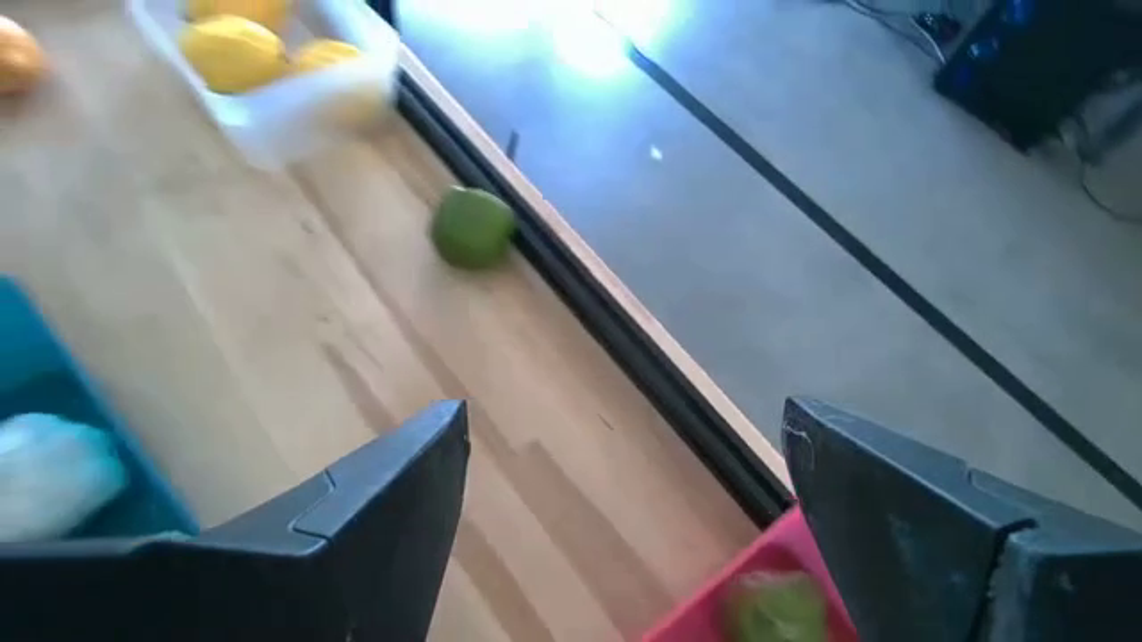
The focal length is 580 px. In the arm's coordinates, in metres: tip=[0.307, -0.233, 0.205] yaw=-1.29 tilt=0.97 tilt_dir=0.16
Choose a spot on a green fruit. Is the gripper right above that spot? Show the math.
Green fruit: at (475, 227)
Going straight down, the gripper lands at: (525, 600)
Offset right in the image ≈ -0.047 m
Offset up in the image ≈ 0.201 m
Image right, in the arm's axes = (cos(yaw), sin(yaw)) = (cos(-1.29), sin(-1.29)) = (0.277, -0.961)
Image up, in the arm's axes = (-sin(yaw), cos(yaw)) = (0.961, 0.277)
Move = offset right × image right + offset up × image up = -0.047 × (0.277, -0.961) + 0.201 × (0.961, 0.277) = (0.180, 0.101) m
Goal = tip + move = (0.307, -0.233) + (0.180, 0.101) = (0.487, -0.132) m
Distance to move = √(0.180² + 0.101²) = 0.206 m
Lined up (within 0.02 m)? 0.206 ≥ 0.02, so no
